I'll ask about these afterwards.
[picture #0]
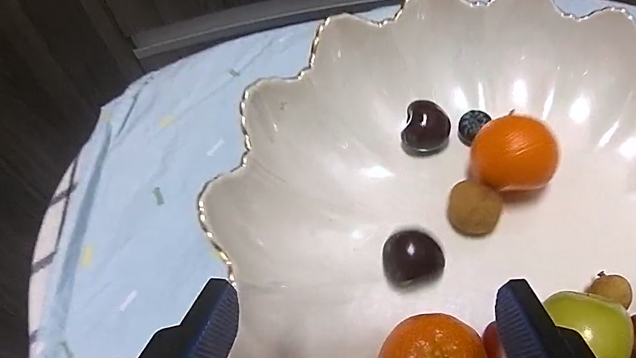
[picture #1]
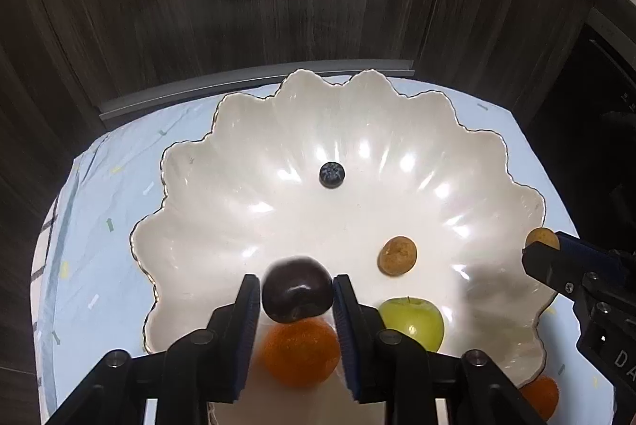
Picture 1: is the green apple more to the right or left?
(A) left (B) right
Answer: (B) right
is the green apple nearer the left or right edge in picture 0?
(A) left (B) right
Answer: (B) right
